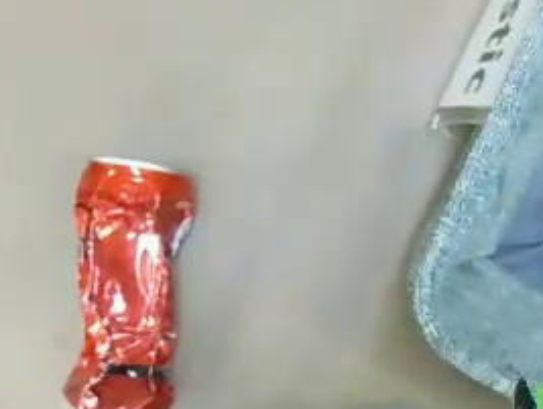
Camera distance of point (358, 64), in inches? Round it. 14 inches
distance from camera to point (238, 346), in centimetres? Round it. 36 centimetres
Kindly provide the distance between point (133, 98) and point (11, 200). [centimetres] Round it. 9 centimetres
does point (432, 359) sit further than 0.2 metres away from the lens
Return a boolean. True
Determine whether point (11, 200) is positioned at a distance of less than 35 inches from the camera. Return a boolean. True
